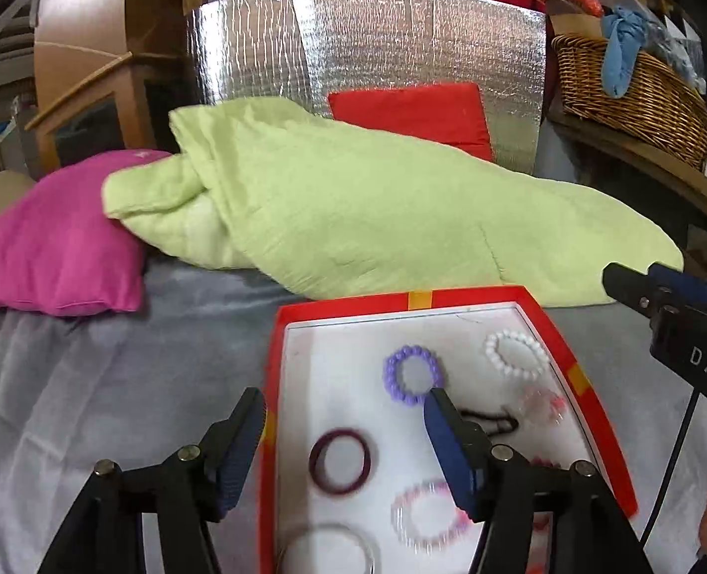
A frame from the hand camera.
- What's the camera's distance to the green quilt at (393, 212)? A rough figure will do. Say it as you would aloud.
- Twenty-nine centimetres.
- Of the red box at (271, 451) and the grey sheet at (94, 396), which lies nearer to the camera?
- The red box.
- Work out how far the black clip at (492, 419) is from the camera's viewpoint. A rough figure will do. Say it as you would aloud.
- Twenty-one centimetres.
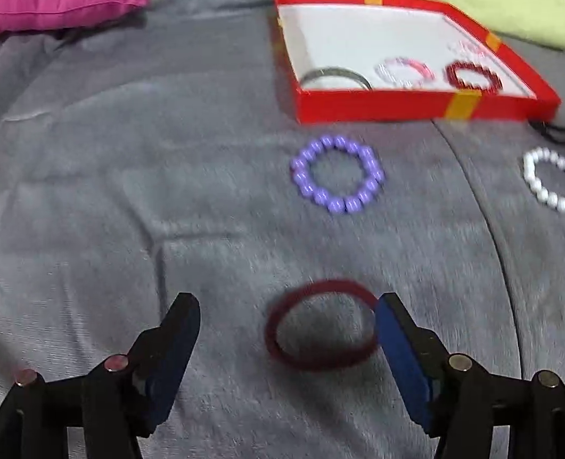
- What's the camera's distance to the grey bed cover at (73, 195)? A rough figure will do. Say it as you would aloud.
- Twenty centimetres.
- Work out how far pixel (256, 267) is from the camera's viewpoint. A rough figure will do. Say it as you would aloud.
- Seventeen centimetres.
